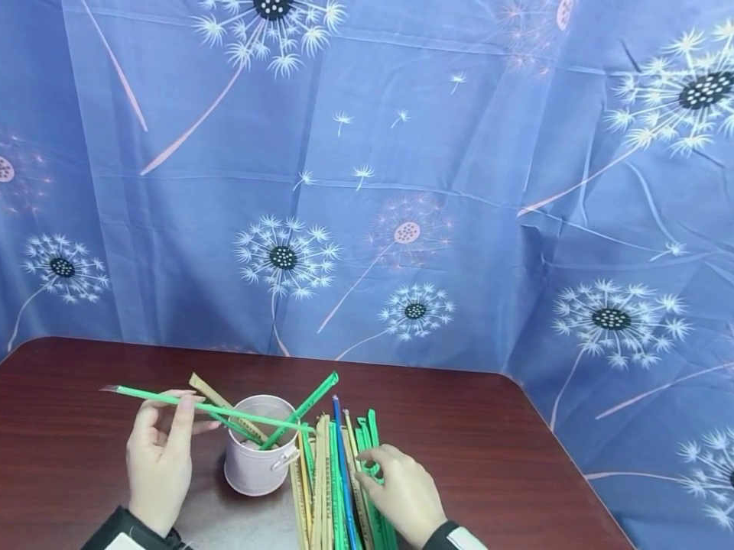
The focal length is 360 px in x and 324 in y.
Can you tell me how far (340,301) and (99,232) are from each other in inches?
16.21

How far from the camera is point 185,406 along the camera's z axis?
13.04 inches

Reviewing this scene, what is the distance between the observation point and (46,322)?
57.9cm

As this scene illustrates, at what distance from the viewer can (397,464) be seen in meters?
0.441

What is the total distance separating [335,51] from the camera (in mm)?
428

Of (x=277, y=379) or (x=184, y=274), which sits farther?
(x=277, y=379)

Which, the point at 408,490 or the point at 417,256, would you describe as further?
the point at 417,256

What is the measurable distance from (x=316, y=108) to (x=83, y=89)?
0.921ft

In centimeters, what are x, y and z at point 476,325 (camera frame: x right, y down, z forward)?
(21.1, 11.0, 74.9)

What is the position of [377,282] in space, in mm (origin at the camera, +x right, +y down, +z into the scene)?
(17, 14, 650)

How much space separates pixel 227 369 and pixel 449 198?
50.6 cm

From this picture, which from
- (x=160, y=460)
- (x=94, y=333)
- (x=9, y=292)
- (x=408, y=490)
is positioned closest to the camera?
(x=160, y=460)

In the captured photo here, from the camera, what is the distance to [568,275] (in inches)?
25.70

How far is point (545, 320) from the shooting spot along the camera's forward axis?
72.0cm

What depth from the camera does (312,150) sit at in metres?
0.488

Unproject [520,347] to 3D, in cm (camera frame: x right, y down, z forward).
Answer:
(30.6, 16.3, 78.9)

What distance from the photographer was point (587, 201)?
1.986 feet

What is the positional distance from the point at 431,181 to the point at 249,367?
1.604 feet

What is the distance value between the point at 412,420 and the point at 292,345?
0.266 meters

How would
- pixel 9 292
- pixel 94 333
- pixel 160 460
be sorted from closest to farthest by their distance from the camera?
pixel 160 460 < pixel 9 292 < pixel 94 333

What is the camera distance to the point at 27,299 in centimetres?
55.2

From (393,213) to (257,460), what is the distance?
428 mm

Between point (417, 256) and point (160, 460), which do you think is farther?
point (417, 256)
